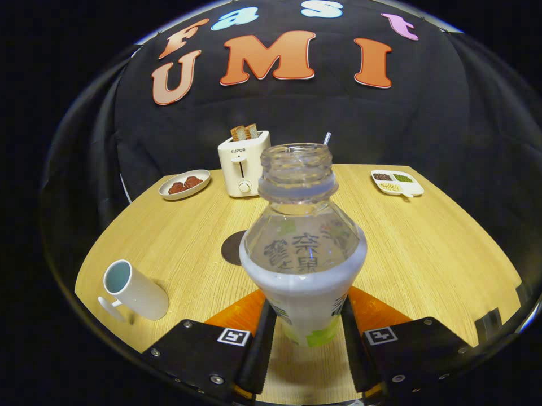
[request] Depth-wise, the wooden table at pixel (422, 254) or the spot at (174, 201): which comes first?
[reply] The wooden table at pixel (422, 254)
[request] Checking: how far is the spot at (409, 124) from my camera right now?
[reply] 506 millimetres
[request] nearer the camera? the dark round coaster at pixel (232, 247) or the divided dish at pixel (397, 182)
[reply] The dark round coaster
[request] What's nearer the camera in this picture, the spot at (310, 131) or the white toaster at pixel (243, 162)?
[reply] The white toaster at pixel (243, 162)
